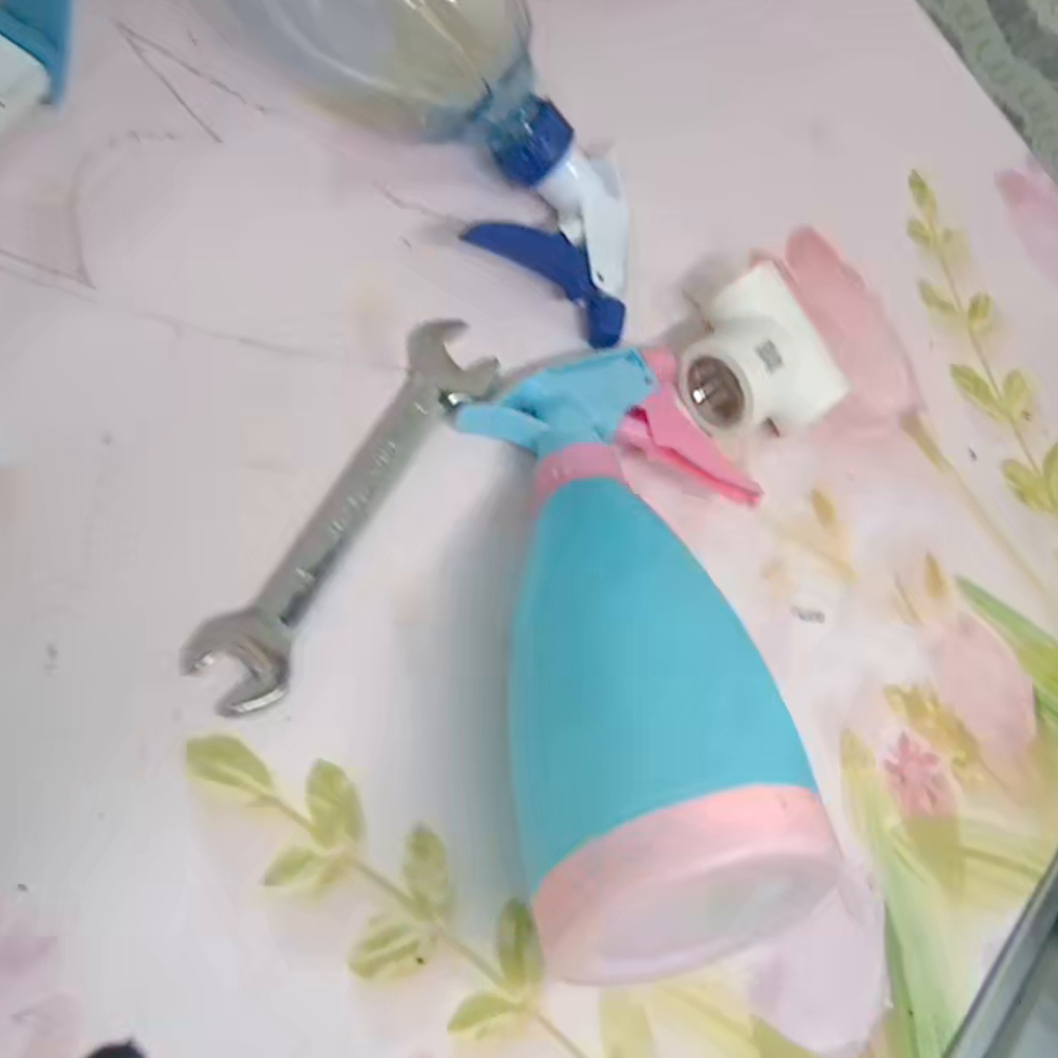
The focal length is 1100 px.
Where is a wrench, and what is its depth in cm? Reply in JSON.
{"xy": [246, 633], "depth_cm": 31.5}
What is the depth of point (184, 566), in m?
0.318
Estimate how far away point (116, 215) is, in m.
0.351
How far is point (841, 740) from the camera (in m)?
0.413
